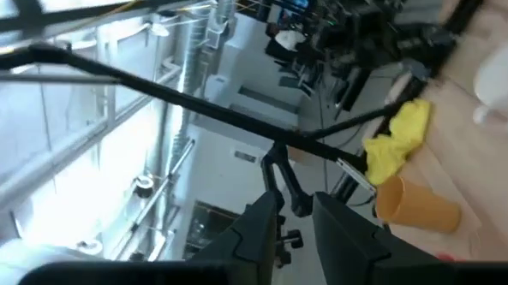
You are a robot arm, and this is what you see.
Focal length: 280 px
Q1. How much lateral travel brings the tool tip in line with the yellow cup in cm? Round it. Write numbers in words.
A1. twenty-one centimetres to the right

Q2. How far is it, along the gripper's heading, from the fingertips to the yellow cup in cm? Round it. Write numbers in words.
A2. thirty centimetres

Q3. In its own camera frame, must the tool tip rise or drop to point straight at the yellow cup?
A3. down

